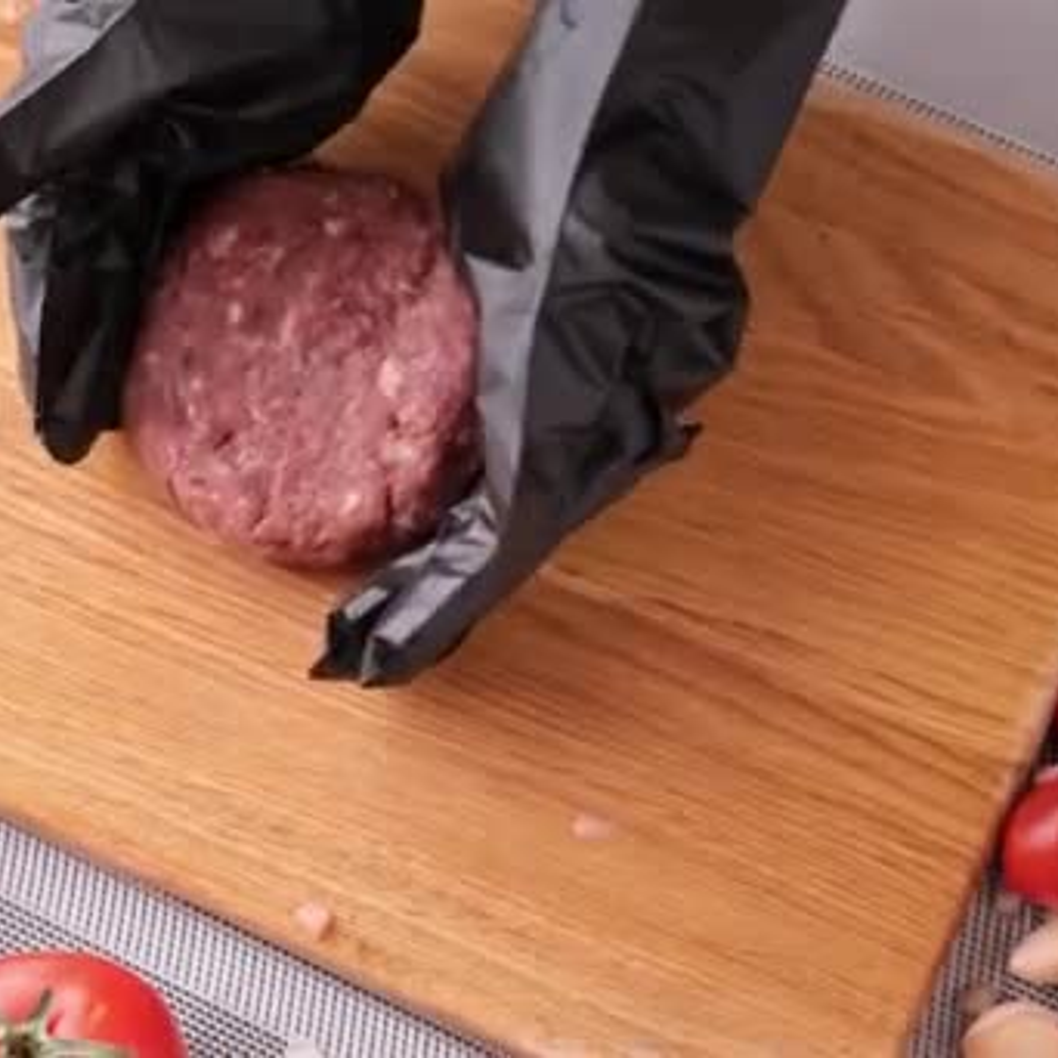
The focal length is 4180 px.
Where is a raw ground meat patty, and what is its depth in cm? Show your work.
Pixel: (307, 369)
Edge pixels: (307, 567), (310, 168)
Span in the image = √((310 - 307)² + (567 - 168)²) = 399 px
Actual span ≈ 9.1 cm
Distance from the camera = focal length · actual span / span in the image = 4180 · 9.1 / 399 = 95.3 cm
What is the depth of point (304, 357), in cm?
95.2
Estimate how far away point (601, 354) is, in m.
0.917
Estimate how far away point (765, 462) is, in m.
0.974
